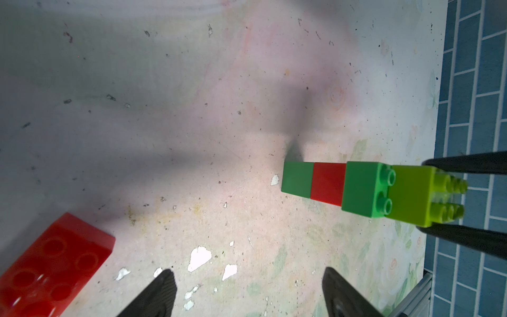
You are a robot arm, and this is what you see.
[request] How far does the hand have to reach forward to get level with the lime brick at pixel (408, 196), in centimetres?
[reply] 2.8cm
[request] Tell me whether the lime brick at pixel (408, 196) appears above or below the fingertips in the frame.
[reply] above
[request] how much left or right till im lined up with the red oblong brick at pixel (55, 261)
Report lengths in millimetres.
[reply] left by 100mm
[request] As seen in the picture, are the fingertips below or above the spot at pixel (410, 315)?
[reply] above
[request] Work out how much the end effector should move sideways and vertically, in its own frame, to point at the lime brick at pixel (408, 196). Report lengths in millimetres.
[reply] right by 98mm / up by 25mm
